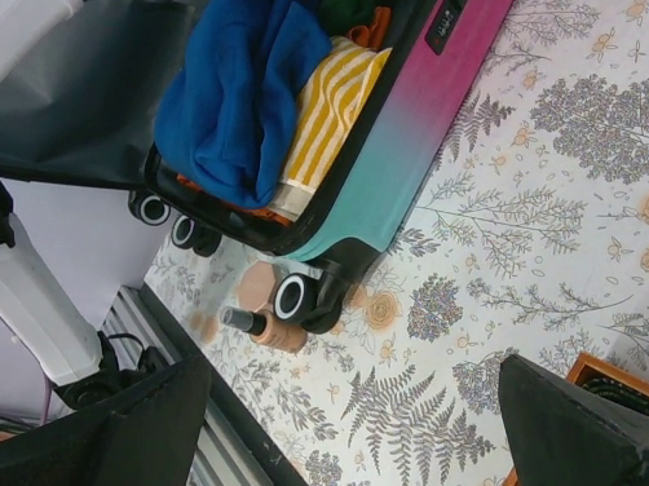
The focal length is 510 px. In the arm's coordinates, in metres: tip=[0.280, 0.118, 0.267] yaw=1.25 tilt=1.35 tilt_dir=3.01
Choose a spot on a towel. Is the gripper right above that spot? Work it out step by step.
Towel: at (225, 120)
Going straight down, the gripper lands at: (606, 450)
Offset right in the picture ≈ -0.233 m
Offset up in the picture ≈ 0.299 m
Picture right, in the arm's axes = (cos(yaw), sin(yaw)) = (cos(1.25), sin(1.25)) = (0.315, 0.949)
Picture up, in the arm's axes = (-sin(yaw), cos(yaw)) = (-0.949, 0.315)
Move = offset right × picture right + offset up × picture up = -0.233 × (0.315, 0.949) + 0.299 × (-0.949, 0.315) = (-0.357, -0.127) m
Target = tip + move = (0.280, 0.118) + (-0.357, -0.127) = (-0.077, -0.009) m
Length of the move = √((-0.357)² + (-0.127)²) = 0.379 m
Lined up (within 0.02 m)? 0.379 ≥ 0.02, so no
